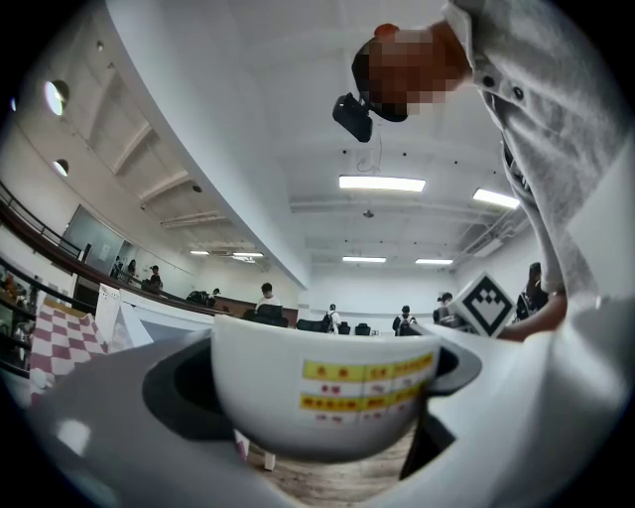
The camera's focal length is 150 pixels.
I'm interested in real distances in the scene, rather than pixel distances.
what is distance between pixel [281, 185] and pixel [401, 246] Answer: 4.00 m
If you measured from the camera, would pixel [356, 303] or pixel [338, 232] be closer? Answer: Pixel [338, 232]
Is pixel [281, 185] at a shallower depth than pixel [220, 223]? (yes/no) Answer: Yes
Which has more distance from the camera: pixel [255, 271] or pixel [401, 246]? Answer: Pixel [255, 271]
